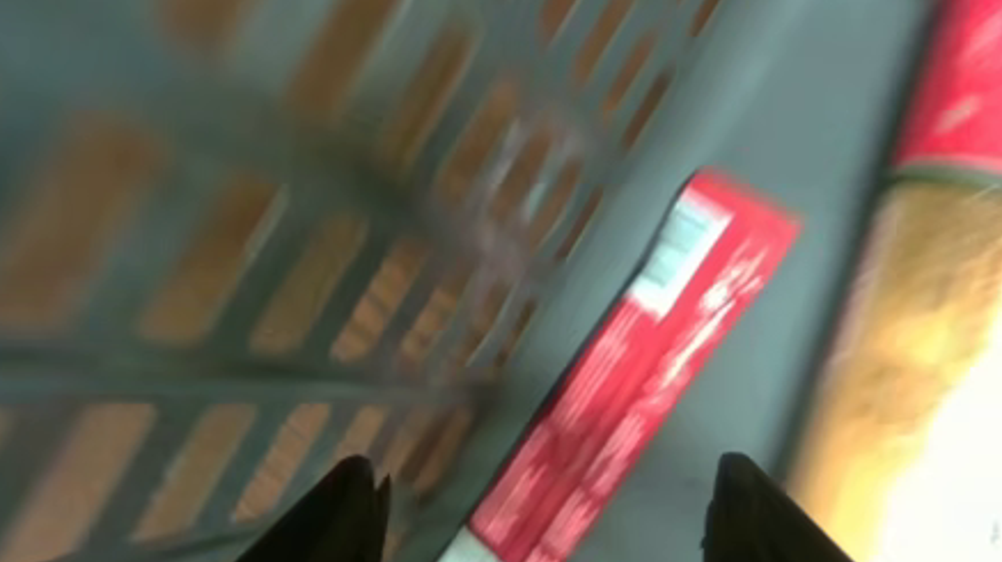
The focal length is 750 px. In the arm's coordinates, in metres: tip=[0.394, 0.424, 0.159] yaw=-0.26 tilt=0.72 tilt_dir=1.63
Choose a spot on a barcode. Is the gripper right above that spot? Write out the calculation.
Barcode: at (695, 225)
Spot straight below the gripper: (645, 443)
Offset right in the image: about 0.017 m
Offset up in the image: about 0.063 m
Image right, in the arm's axes = (cos(yaw), sin(yaw)) = (cos(-0.26), sin(-0.26)) = (0.966, -0.257)
Image up, in the arm's axes = (-sin(yaw), cos(yaw)) = (0.257, 0.966)
Move = offset right * image right + offset up * image up = 0.017 * (0.966, -0.257) + 0.063 * (0.257, 0.966) = (0.033, 0.056) m
Target = tip + move = (0.394, 0.424) + (0.033, 0.056) = (0.427, 0.480) m
Distance to move = sqrt(0.033^2 + 0.056^2) = 0.065 m
Lined up (within 0.02 m)? 0.065 >= 0.02, so no
